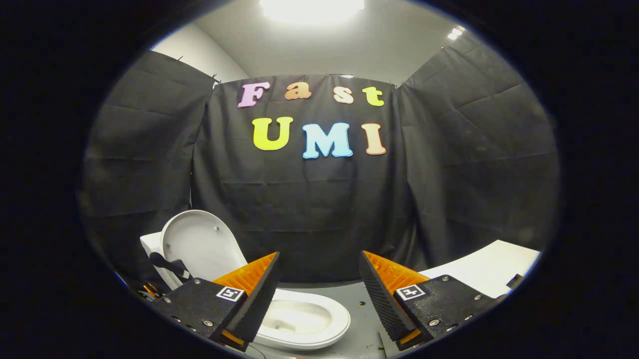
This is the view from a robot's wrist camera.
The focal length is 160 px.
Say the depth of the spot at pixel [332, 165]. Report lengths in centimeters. About 112.0 centimeters
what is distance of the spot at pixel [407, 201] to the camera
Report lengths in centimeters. About 105.1 centimeters
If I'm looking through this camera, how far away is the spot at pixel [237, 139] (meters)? About 1.096 meters
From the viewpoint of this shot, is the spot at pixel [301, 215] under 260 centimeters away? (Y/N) Y
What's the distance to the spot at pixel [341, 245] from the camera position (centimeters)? About 105.9 centimeters
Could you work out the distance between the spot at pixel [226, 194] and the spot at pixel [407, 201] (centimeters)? About 129.6 centimeters
